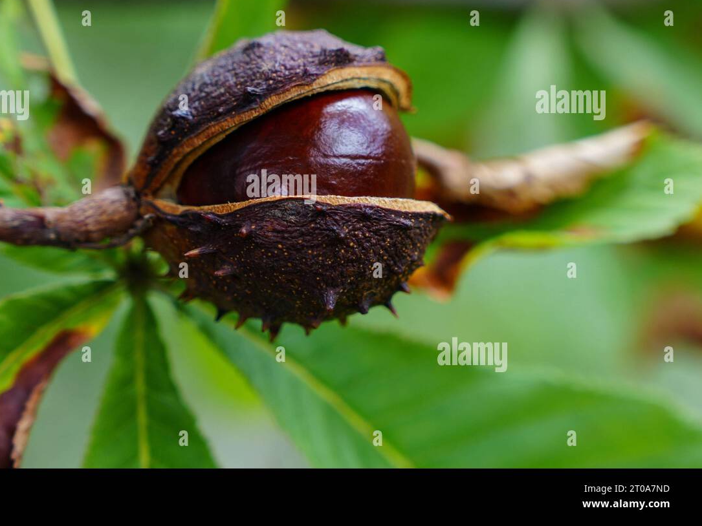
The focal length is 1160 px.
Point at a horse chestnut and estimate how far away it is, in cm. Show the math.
Position in the image: (286, 145)
Opposite edges: (225, 51), (349, 313)
Size in the image = √((349 − 225)² + (313 − 51)²) = 290 px
Physical size ≈ 4.9 cm
Distance = focal length × physical size ÷ size in the image = 1160 × 4.9 ÷ 290 = 19.6 cm
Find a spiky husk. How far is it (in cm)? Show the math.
Position in the image: (297, 254)
Opposite edges: (155, 249), (423, 251)
Size in the image = √((423 − 155)² + (251 − 249)²) = 268 px
Physical size ≈ 4.4 cm
Distance = focal length × physical size ÷ size in the image = 1160 × 4.4 ÷ 268 = 19.0 cm
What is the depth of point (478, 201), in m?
0.238
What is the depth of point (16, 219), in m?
0.195
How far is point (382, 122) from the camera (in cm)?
19.8
